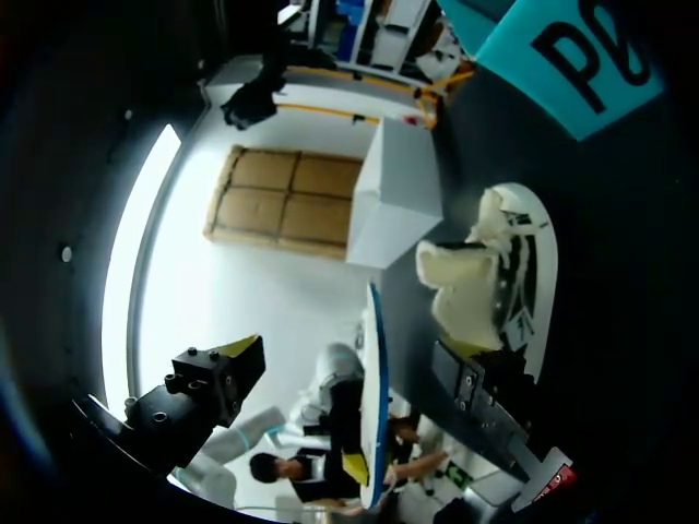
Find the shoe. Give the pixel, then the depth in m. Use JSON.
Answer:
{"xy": [497, 273], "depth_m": 0.167}

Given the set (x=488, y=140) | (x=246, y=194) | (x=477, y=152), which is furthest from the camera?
(x=246, y=194)

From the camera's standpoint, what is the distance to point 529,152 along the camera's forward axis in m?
0.21

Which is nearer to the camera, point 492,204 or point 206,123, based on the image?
point 492,204

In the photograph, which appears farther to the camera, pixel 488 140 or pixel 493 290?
pixel 488 140

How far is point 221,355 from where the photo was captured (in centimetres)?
7.9

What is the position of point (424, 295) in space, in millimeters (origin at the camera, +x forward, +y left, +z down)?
(481, -160, 79)

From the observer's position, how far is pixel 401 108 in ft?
6.07

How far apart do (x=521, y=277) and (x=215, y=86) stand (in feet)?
9.05

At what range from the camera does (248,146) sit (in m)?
1.66

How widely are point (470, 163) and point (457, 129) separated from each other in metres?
0.12

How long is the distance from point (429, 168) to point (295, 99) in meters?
2.04

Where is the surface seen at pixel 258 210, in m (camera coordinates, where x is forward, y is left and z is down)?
(1.535, 0.653, -0.345)

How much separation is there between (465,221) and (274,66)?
1987mm

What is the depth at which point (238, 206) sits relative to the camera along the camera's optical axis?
60.02 inches

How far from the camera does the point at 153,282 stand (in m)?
1.39

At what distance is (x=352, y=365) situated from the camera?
0.39 m

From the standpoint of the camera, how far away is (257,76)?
1222 millimetres
